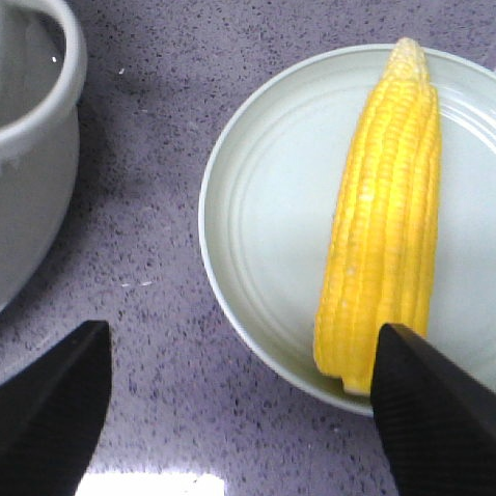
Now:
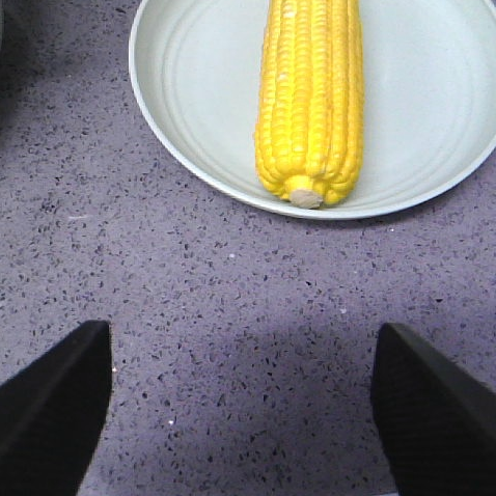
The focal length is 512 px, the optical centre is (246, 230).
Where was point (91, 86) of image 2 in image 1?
[159, 212]
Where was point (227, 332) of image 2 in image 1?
out of view
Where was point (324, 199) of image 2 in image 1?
hidden
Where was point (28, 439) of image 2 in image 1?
on the gripper
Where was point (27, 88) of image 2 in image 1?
[97, 209]
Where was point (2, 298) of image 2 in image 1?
hidden
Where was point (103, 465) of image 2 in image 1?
out of view
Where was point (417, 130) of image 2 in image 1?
[479, 297]
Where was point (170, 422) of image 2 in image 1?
out of view
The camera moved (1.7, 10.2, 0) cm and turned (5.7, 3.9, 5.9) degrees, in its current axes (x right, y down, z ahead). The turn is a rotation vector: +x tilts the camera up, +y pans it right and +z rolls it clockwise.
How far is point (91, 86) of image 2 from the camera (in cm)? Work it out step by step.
In image 1: (159, 212)
Lens distortion: small
With the camera's turn undone = (159, 212) rotated by (-5.7, -3.9, -5.9) degrees = (124, 274)
Shift in y = 274 - 86 = 188 px
Pixels from centre = 274 - 230 = 44 px
Depth = (focal length · move down - pixels from centre · move ahead) / shift = (512 · 10.2 - 44 · 0) / 188 = (5222.4 - 0) / 188 = 5222.4 / 188 = 27.8 cm
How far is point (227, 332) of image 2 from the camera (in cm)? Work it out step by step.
In image 1: out of view, so can't triangulate
Estimated depth ≈ 22.5 cm
